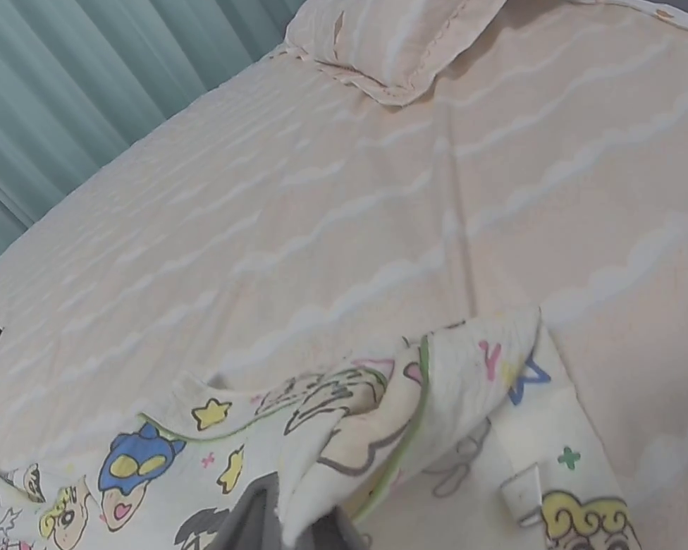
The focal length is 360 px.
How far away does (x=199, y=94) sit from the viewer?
1279 mm

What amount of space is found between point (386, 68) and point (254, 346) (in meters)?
0.337

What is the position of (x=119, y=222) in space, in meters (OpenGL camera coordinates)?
(-0.353, 0.087, -0.508)

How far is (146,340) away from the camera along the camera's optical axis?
0.262m

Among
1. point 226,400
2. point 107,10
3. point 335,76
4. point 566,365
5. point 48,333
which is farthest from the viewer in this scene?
point 107,10

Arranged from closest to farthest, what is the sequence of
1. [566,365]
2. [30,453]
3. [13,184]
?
[566,365], [30,453], [13,184]

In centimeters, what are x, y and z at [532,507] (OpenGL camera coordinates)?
(6.7, -7.7, -10.7)

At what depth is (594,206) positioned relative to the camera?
0.614 feet

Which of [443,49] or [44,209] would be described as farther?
[44,209]

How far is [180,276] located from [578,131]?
33.6 centimetres

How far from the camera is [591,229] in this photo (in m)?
0.178

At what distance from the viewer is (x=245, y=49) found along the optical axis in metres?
1.270

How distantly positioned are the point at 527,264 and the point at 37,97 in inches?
66.22

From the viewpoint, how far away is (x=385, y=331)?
186 mm

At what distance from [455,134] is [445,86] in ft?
0.320

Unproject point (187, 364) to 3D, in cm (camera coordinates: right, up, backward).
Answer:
(-10.4, -6.0, -22.5)

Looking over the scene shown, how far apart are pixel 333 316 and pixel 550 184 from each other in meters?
0.153

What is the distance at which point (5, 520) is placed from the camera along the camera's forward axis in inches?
6.30

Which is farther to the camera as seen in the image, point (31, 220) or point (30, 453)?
point (31, 220)

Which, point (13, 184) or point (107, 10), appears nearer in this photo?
point (107, 10)

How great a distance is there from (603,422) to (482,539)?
62mm

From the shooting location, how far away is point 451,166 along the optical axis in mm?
255

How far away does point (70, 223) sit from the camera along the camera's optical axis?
72.8 cm
